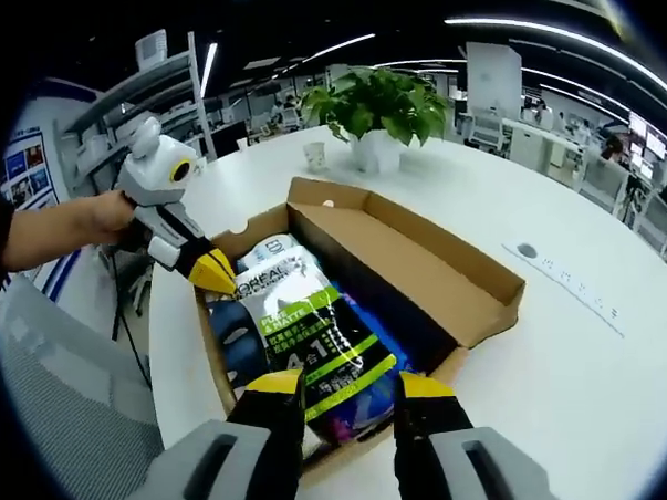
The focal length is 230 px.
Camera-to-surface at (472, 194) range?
47.4 cm
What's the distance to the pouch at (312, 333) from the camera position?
16.8 cm
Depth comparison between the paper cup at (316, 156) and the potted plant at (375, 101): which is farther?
the paper cup
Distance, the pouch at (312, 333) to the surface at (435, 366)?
9.9 cm
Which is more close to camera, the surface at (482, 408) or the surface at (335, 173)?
the surface at (482, 408)
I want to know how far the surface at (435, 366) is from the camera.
15.0 cm
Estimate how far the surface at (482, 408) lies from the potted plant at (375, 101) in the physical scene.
59.9 cm
